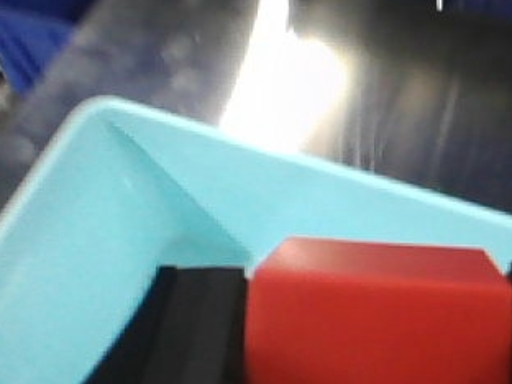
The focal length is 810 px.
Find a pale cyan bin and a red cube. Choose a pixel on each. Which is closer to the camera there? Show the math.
Pale cyan bin: at (138, 189), depth ≈ 36.6 cm
Red cube: at (379, 345), depth ≈ 10.2 cm
Depths: 10.2 < 36.6
Closer to the camera: red cube
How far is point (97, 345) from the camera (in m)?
0.370
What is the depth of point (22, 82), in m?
0.924
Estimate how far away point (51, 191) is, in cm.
32.8
